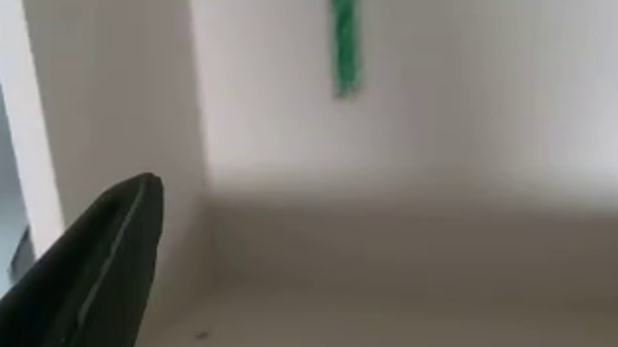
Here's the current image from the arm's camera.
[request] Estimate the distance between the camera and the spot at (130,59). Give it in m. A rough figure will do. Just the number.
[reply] 0.35
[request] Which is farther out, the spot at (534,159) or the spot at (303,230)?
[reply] spot at (303,230)
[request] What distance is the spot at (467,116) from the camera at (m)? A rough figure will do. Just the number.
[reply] 0.36
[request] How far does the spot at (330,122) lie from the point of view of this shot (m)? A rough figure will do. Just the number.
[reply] 0.39
